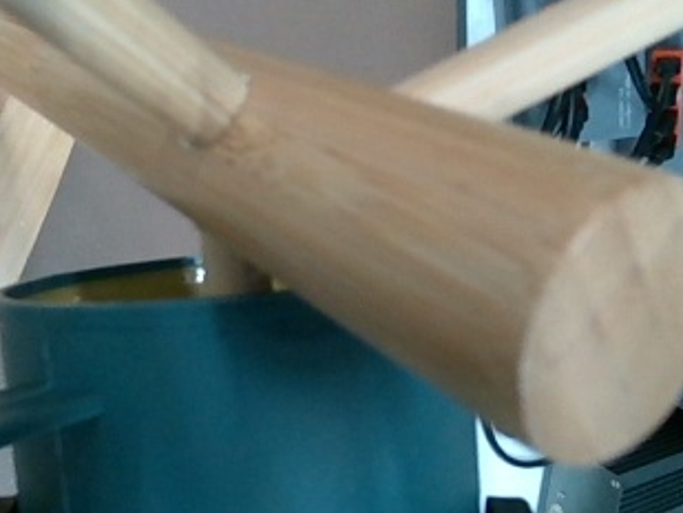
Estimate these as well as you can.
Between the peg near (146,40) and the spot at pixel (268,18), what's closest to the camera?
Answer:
peg near (146,40)
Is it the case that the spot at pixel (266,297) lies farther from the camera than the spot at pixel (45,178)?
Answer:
No.
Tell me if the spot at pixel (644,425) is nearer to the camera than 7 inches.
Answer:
Yes.
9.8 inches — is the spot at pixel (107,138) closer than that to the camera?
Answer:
Yes.
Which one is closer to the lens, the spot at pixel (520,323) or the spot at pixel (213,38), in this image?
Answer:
spot at pixel (520,323)
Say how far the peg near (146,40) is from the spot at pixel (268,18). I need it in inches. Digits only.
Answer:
11.3
